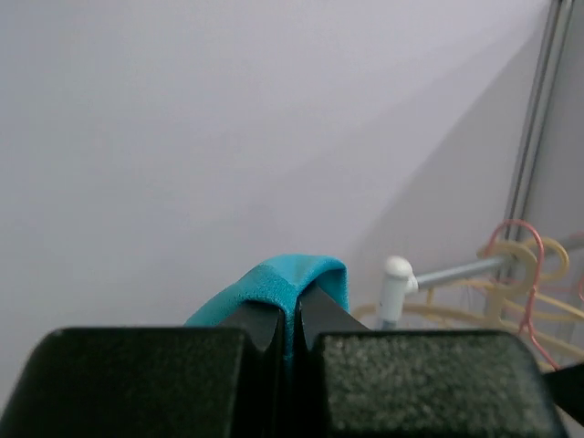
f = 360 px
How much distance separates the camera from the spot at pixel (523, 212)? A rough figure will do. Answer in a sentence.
It's about 78 centimeters away.
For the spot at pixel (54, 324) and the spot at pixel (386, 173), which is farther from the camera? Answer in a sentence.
I'd go with the spot at pixel (386, 173).
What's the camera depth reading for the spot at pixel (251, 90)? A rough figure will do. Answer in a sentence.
I'd estimate 55 centimeters.
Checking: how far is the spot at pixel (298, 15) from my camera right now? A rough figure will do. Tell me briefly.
Estimated at 54 centimeters.
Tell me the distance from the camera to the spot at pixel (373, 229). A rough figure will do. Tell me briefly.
Depth: 70 centimeters.
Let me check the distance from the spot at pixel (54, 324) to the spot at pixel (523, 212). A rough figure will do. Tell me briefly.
Somewhere around 93 centimeters.
